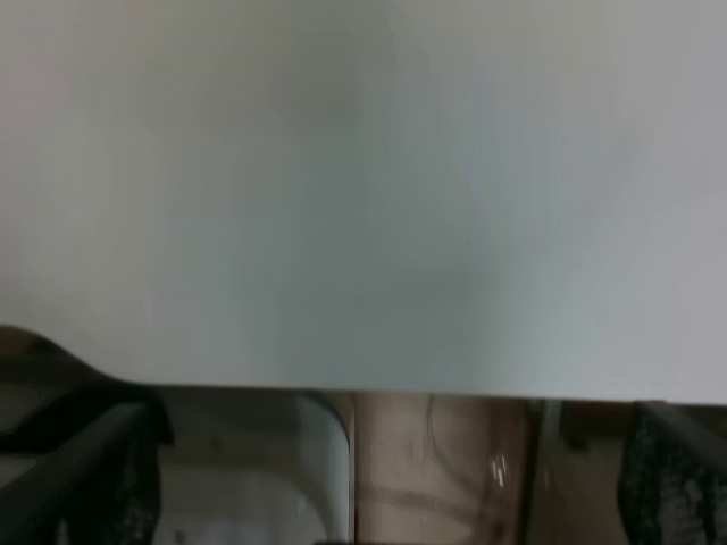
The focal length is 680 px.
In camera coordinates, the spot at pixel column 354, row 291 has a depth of 12.1 inches.
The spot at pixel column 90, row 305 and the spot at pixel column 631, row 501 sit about 10.4 inches from each other.
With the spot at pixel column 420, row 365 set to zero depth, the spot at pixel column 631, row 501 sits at -7.5 inches.
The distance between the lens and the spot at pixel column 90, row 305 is 12.7 inches.
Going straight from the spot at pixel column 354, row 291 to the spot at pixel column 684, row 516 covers 8.3 inches.
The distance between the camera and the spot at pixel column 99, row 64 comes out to 11.6 inches.
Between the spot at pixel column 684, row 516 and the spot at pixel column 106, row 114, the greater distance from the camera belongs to the spot at pixel column 106, row 114.
